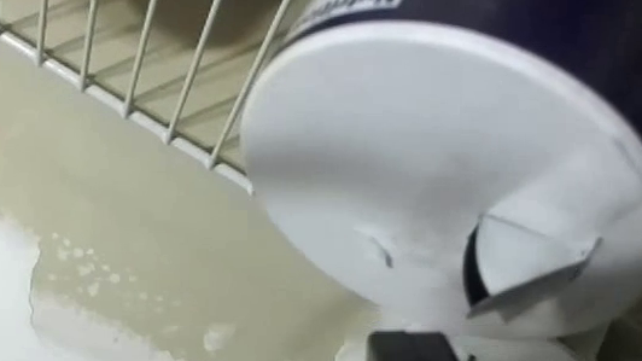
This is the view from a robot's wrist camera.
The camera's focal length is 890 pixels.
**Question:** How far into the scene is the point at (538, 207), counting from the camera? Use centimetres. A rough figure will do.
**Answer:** 16 centimetres

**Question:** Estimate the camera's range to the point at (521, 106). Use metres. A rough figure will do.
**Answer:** 0.15 metres

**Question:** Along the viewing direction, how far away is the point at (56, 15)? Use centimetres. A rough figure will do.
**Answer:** 42 centimetres

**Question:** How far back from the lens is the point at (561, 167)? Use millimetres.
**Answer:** 154 millimetres

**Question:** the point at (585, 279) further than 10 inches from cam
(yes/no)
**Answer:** no

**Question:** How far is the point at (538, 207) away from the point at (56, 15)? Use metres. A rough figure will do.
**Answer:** 0.32 metres

